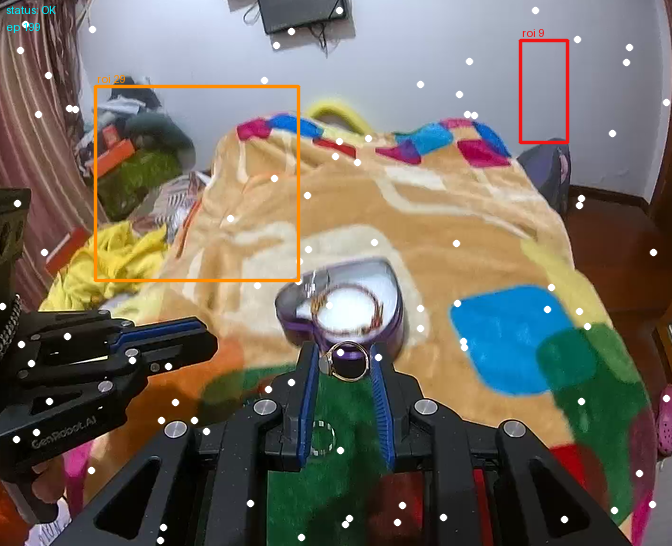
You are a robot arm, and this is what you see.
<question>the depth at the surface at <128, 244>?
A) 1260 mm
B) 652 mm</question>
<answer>B) 652 mm</answer>
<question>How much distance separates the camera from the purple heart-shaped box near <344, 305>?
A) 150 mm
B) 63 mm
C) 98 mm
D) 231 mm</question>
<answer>D) 231 mm</answer>
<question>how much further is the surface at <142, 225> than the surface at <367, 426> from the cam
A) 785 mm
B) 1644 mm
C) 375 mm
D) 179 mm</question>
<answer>A) 785 mm</answer>
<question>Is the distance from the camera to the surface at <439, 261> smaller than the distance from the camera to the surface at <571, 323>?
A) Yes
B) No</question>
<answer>B) No</answer>
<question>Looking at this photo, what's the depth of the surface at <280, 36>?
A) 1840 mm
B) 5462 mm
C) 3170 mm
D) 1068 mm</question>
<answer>D) 1068 mm</answer>
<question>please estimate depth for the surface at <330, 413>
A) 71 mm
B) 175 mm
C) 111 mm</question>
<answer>B) 175 mm</answer>
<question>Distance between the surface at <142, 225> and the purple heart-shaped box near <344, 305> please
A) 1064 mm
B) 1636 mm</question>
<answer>A) 1064 mm</answer>
